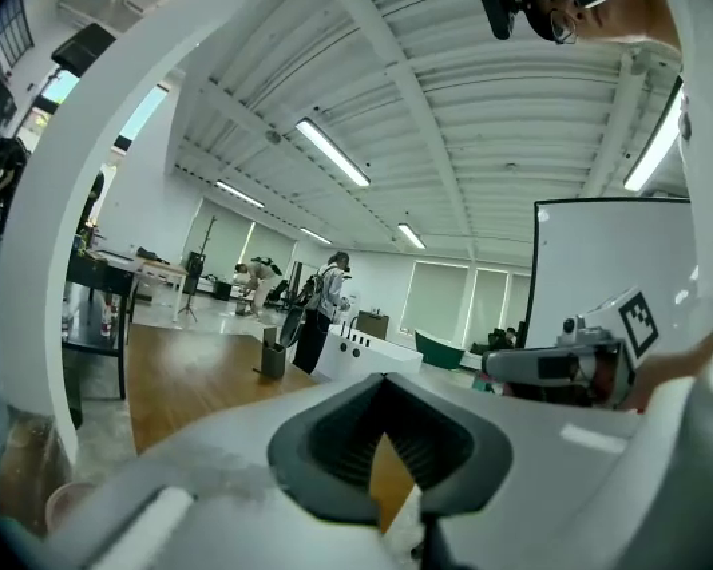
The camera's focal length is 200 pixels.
What's the depth to pixel (365, 103), in metres?
1.57m

Is pixel (412, 273) further back in the scene than pixel (360, 183)? True or false?
true

Tell me the distance from the viewpoint to pixel (308, 332). [metres]
2.11m

What's the range from the camera to pixel (523, 141), in metres?
1.31m

